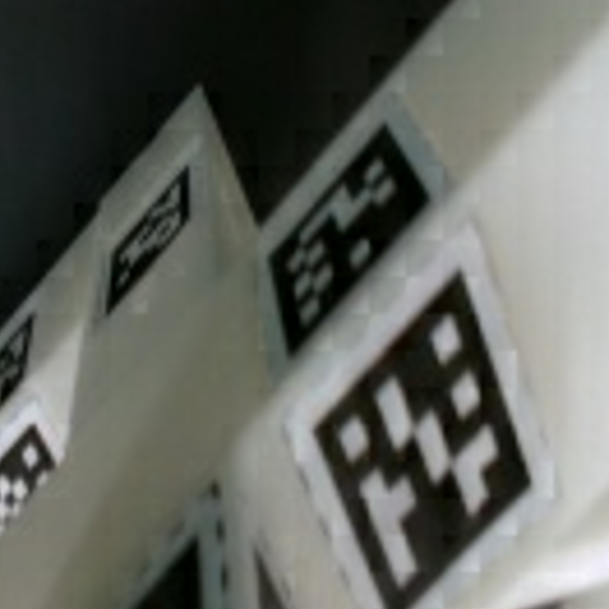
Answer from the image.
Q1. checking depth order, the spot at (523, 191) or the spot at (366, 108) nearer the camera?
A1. The spot at (523, 191)

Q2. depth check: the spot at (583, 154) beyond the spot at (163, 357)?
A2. No

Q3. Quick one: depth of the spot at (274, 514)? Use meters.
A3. 0.086 m

